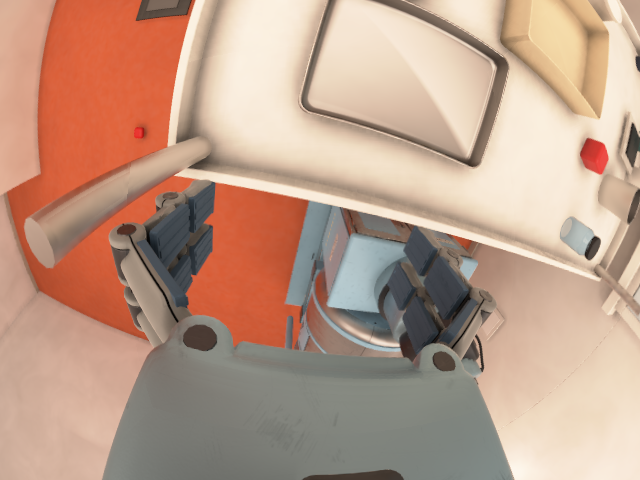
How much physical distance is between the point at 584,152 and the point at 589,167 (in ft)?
0.115

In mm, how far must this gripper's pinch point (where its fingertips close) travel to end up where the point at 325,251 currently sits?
671

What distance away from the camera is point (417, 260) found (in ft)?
0.447

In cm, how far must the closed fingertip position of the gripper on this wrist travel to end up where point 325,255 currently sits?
65.9

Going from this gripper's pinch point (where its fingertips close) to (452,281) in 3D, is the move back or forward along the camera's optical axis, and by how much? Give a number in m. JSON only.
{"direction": "back", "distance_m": 0.047}

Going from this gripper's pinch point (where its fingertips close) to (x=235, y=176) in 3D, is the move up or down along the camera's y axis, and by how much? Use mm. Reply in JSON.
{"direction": "up", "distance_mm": 67}

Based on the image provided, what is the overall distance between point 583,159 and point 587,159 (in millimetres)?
13

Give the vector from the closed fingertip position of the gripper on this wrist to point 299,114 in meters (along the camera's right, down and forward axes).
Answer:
(-0.017, -0.138, 0.101)

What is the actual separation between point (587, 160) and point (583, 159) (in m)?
0.012

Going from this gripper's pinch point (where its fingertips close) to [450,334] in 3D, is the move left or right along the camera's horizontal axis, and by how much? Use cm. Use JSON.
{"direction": "right", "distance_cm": 4.8}

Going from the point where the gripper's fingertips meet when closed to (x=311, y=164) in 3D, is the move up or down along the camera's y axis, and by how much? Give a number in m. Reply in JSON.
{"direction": "up", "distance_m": 0.087}

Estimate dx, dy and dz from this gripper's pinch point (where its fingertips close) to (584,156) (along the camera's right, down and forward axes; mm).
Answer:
(495, -153, 99)

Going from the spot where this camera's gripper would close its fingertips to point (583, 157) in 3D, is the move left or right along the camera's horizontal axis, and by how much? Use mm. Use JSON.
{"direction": "right", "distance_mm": 496}

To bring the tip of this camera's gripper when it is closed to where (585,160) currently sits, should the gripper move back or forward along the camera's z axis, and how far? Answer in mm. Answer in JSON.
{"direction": "forward", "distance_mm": 103}

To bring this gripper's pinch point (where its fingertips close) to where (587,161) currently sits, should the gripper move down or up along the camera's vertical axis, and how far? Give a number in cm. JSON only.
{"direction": "up", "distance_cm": 14.5}

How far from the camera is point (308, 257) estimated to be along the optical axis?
110.5 cm

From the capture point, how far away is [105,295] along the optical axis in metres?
1.411

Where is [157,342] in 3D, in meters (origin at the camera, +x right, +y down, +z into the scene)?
(-0.060, 0.038, 0.072)

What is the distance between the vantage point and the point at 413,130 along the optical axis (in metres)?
0.257

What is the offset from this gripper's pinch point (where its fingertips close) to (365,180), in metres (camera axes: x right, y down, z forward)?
(0.061, -0.071, 0.143)
